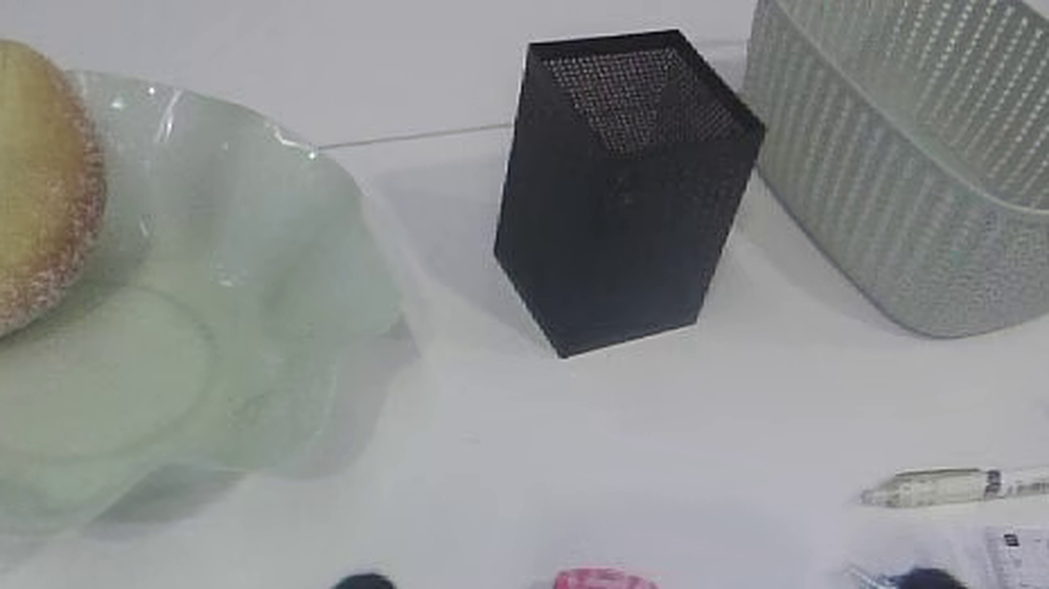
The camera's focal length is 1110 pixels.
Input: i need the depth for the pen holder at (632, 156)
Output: ~15.7 in.
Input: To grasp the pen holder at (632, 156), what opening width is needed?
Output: ~3.7 in.
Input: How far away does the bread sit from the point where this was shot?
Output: ~14.9 in.
